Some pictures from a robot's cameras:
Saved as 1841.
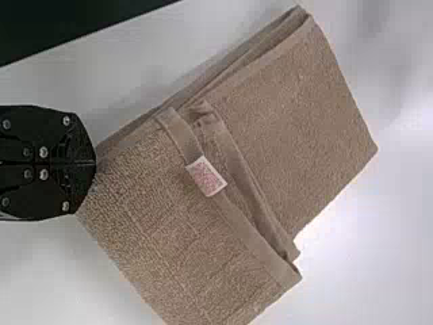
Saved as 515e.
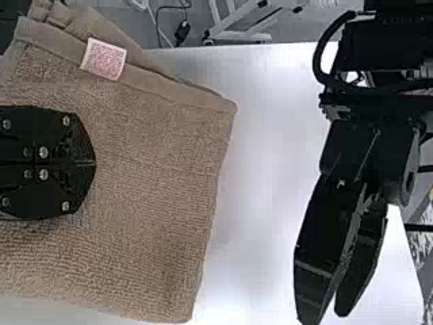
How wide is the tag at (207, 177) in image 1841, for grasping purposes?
17 mm
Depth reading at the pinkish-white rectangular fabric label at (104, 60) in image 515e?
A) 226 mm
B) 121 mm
A
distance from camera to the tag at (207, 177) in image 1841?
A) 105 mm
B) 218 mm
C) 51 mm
B
